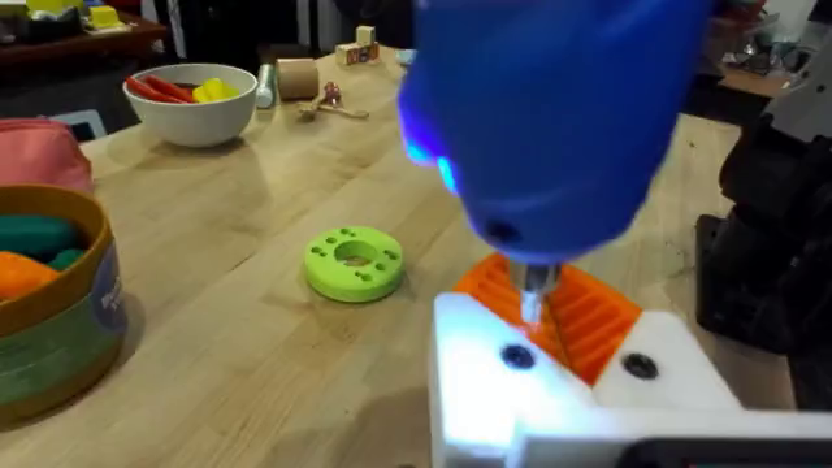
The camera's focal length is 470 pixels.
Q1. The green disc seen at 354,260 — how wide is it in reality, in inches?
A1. I'd say 3.3 inches.

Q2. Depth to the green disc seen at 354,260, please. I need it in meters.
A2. It's 0.439 meters away.

